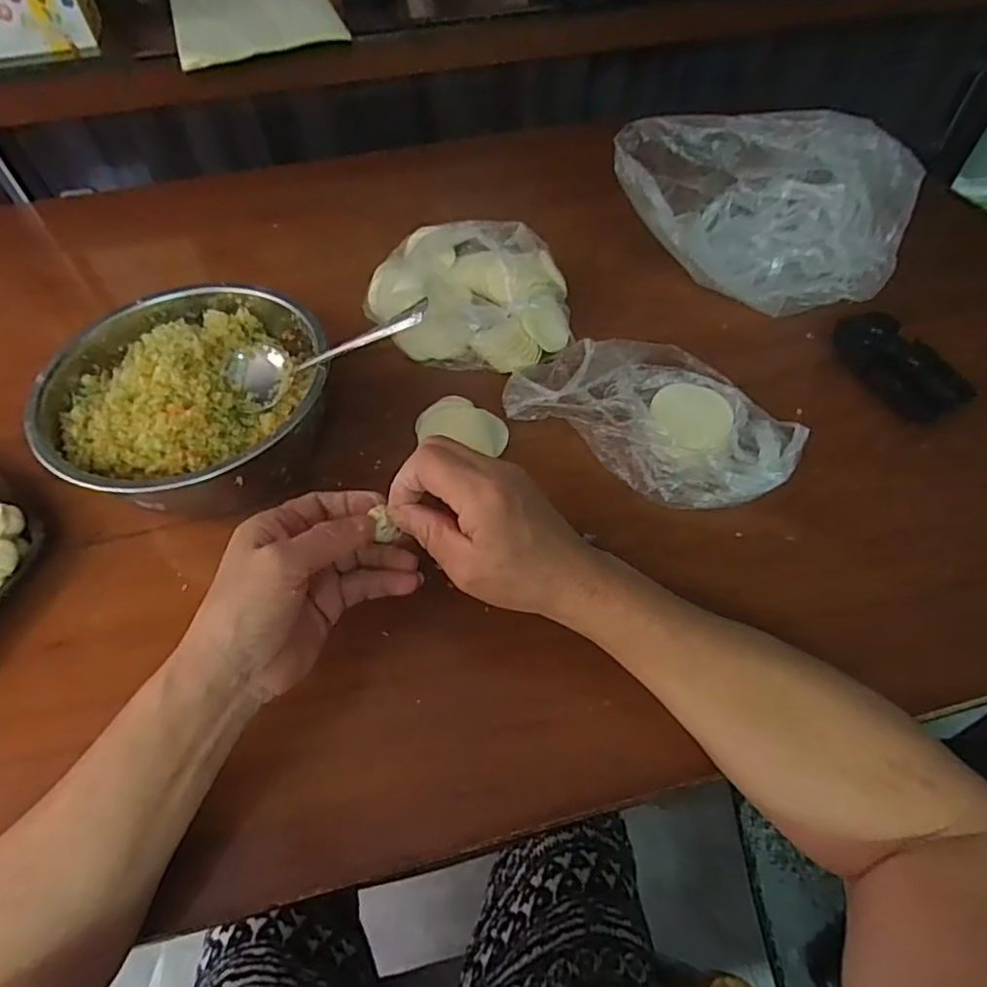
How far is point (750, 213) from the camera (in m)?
0.457
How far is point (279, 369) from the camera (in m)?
0.375
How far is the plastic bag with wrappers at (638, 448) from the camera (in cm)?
44.8
